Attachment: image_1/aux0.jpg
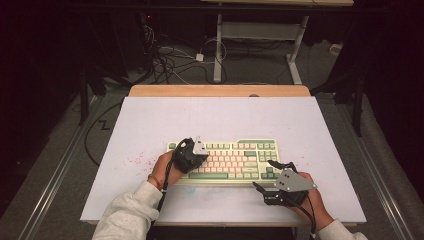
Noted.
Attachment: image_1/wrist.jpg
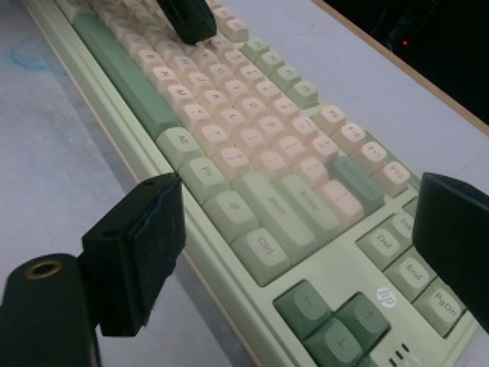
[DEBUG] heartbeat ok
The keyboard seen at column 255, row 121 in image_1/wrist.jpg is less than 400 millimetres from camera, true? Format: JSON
{"answer": true}

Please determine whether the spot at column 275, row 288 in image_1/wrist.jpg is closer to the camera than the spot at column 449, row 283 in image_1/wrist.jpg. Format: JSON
{"answer": false}

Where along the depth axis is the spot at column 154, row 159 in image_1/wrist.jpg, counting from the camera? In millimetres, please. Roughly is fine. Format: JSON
{"answer_mm": 169}

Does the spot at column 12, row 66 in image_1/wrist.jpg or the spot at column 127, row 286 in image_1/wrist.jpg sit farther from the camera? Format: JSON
{"answer": "spot at column 12, row 66 in image_1/wrist.jpg"}

